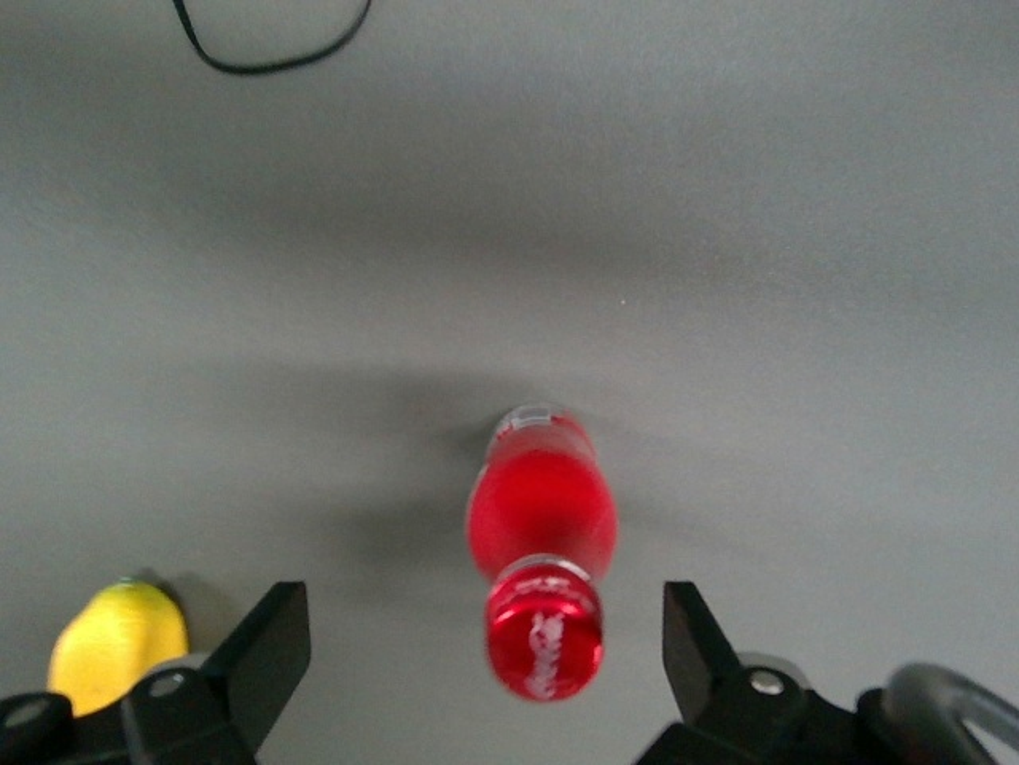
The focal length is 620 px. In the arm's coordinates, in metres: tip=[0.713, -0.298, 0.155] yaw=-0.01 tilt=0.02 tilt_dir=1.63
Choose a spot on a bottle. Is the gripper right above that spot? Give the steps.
Bottle: at (543, 525)
Spot straight below the gripper: (482, 568)
Error right in the image ≈ 0.017 m
Error up in the image ≈ 0.012 m
Image right, in the arm's axes = (cos(yaw), sin(yaw)) = (cos(-0.01), sin(-0.01)) = (1.000, -0.010)
Image up, in the arm's axes = (-sin(yaw), cos(yaw)) = (0.010, 1.000)
Move = error right × image right + error up × image up = 0.017 × (1.000, -0.010) + 0.012 × (0.010, 1.000) = (0.017, 0.012) m
New position = tip + move = (0.713, -0.298) + (0.017, 0.012) = (0.730, -0.286) m
Length of the move = √(0.017² + 0.012²) = 0.021 m
Lined up (within 0.02 m)? 0.021 ≥ 0.02, so no
